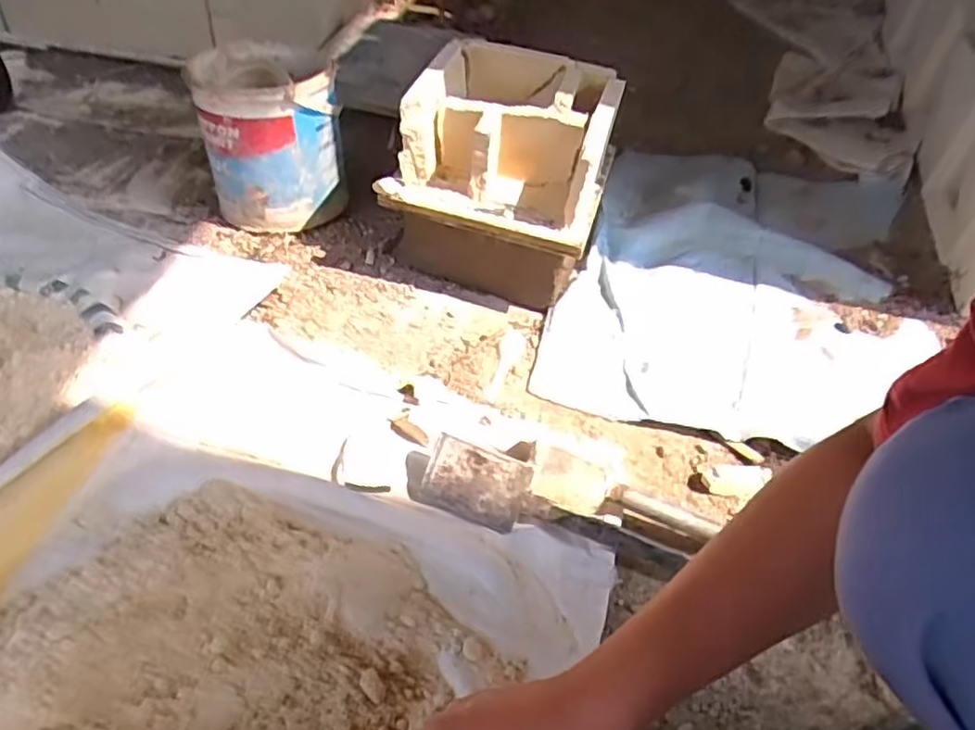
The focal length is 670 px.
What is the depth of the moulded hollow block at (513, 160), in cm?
79.2
